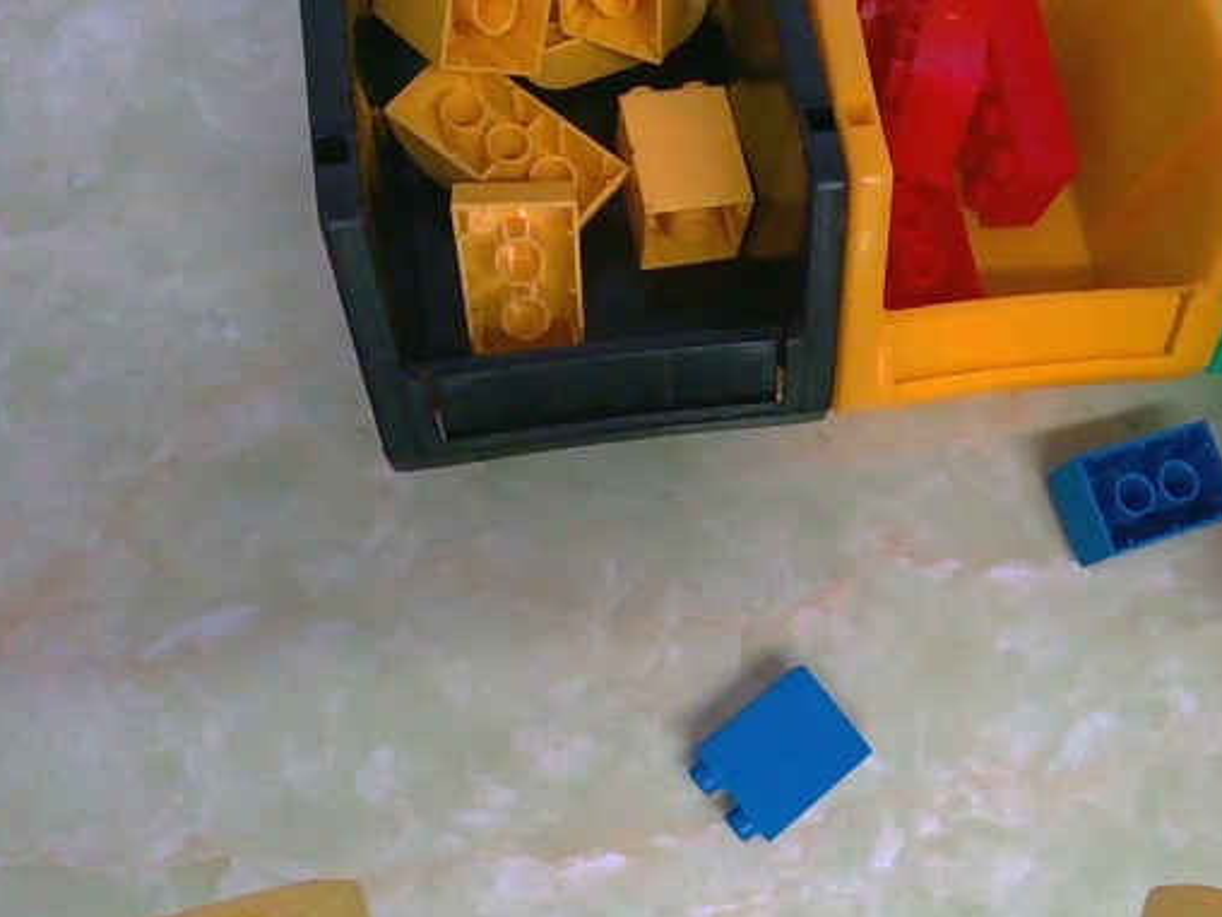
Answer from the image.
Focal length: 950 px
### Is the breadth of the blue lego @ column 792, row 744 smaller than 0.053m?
yes

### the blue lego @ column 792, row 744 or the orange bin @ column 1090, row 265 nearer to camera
Looking at the blue lego @ column 792, row 744 and the orange bin @ column 1090, row 265, what sits nearer the lens is the blue lego.

